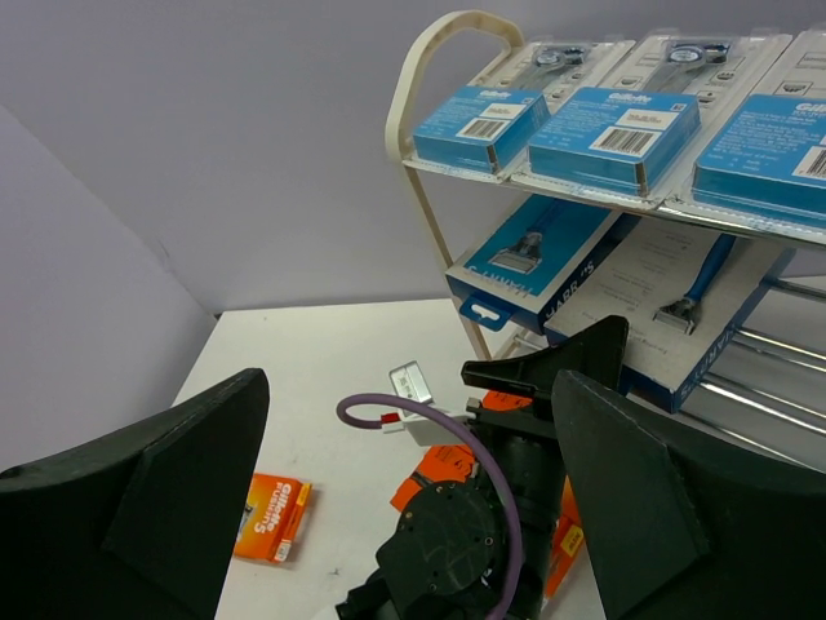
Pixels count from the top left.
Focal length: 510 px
**What gripper opening do I need for the blue boxed pack seen at (614, 141)? (in cm)**
Approximately 8.9 cm.

**Let me know the depth of the blue boxed pack seen at (614, 141). (in cm)**
30.2 cm, roughly.

**What's the depth to the orange box seen at (276, 500)? (in cm)**
I'd say 63.8 cm.

